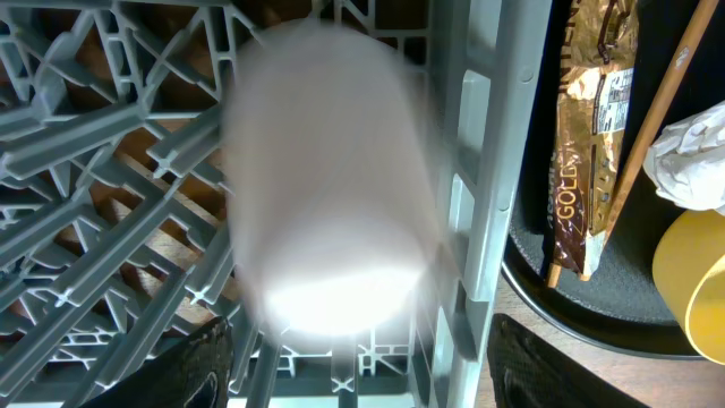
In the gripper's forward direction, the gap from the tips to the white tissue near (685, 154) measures 10 cm.
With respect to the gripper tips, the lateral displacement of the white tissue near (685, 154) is 16 cm right.
